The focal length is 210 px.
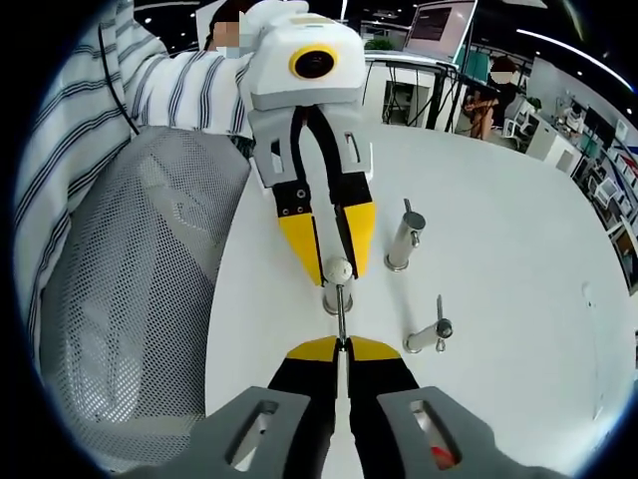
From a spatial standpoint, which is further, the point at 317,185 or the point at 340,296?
the point at 317,185

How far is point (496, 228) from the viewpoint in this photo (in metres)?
0.239

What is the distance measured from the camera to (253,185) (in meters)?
0.289

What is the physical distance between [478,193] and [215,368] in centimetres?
42.1

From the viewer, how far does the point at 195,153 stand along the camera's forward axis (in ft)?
0.741

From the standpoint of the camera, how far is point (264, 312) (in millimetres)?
182

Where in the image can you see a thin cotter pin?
[341,312]

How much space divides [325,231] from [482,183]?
0.301 metres

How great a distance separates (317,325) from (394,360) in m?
0.106

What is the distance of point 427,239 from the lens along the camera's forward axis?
0.228 m

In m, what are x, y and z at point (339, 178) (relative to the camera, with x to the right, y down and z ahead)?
(0.004, -0.043, 0.132)

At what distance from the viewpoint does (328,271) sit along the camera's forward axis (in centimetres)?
13.3

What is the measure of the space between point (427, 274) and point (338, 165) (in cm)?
14.3

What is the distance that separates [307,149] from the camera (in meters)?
0.343

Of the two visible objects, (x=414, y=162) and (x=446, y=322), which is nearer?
(x=446, y=322)

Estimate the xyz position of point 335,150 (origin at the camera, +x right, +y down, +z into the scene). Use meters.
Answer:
(0.002, -0.065, 0.136)

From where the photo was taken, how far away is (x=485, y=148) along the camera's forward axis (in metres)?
0.393

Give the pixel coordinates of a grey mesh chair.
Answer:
(131,250)

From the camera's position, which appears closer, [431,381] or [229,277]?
[431,381]

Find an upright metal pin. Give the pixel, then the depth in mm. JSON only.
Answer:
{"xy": [339, 278], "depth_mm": 130}
